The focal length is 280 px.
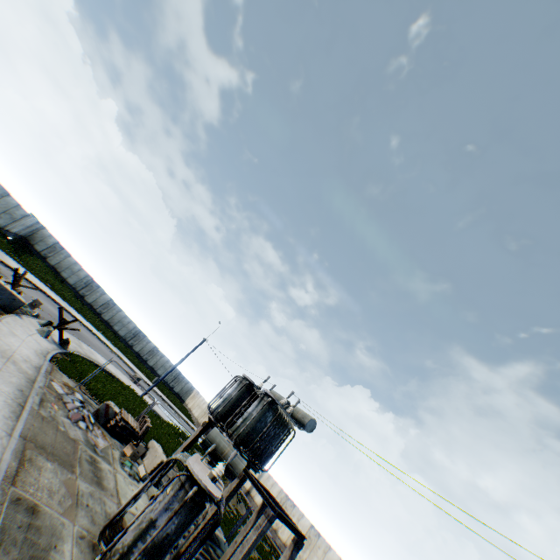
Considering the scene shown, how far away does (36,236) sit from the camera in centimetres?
3991

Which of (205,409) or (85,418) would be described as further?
(205,409)

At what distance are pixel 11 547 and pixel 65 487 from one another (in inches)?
114

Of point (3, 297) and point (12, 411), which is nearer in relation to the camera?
point (12, 411)

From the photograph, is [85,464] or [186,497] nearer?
[186,497]

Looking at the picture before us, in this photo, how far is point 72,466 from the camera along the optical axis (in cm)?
923

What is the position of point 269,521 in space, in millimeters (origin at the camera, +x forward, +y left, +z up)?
(9625, 346, -8287)

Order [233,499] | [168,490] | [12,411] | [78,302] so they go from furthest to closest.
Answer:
[78,302]
[233,499]
[12,411]
[168,490]

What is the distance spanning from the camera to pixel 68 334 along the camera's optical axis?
21.7 metres

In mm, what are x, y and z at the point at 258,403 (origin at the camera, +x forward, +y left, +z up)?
(14078, 1078, -6225)

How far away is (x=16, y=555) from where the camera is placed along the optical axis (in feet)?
18.1

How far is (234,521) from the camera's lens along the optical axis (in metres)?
20.2

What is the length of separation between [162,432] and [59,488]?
14648 millimetres

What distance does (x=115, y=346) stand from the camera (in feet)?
124

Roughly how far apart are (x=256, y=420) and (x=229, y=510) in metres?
13.9

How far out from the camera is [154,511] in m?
7.31

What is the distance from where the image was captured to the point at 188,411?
157ft

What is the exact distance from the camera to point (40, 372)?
1262 cm

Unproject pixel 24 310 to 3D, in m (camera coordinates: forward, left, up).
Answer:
(18.02, 16.47, -1.94)

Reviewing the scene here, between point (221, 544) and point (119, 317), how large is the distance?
39794mm

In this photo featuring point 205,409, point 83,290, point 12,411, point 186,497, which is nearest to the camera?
point 186,497

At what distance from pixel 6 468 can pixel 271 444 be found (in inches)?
403

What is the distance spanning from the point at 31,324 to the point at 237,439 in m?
13.9
